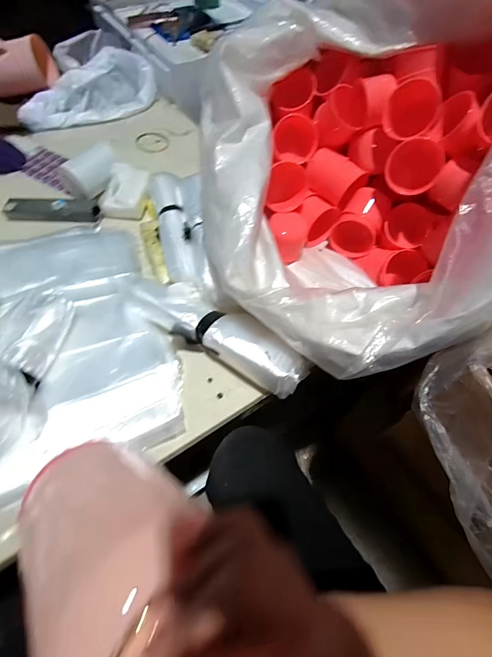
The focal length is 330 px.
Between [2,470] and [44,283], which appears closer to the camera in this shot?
[2,470]

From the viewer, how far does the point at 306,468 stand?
3.310 ft

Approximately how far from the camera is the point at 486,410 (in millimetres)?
355

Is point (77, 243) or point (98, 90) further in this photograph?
point (98, 90)

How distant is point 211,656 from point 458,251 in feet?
1.487

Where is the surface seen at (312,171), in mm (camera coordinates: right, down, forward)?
(133, -314, 665)

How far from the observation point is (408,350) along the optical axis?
0.416 m

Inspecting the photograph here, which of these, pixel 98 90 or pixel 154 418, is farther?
pixel 98 90

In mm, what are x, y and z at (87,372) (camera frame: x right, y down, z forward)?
(-244, 68, 512)

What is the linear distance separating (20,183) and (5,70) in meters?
0.477

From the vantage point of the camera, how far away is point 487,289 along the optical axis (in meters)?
0.379

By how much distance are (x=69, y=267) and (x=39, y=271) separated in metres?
0.049

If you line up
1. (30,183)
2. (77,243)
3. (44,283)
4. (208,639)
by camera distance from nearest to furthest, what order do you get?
(208,639), (44,283), (77,243), (30,183)

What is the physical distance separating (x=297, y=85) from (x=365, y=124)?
6.70 inches

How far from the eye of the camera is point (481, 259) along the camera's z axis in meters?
0.389

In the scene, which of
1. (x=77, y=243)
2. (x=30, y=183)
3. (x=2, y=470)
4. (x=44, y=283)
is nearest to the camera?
(x=2, y=470)

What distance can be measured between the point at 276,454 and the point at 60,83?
121.9 cm

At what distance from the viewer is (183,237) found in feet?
2.007

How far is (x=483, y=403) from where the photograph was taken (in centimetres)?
35.5

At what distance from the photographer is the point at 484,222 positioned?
399 mm

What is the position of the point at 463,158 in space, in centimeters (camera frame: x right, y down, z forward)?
(39.1, -30.5, 59.7)

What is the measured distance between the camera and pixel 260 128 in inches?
20.25

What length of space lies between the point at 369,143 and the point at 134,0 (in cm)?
109.0
